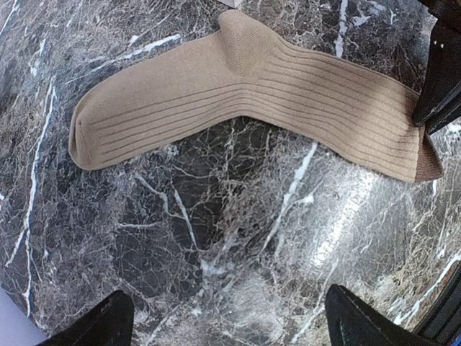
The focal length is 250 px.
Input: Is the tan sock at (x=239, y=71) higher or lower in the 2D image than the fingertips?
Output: higher
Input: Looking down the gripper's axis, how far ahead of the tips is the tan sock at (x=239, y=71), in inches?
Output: 4.6in
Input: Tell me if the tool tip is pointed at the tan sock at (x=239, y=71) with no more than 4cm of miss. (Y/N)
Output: N
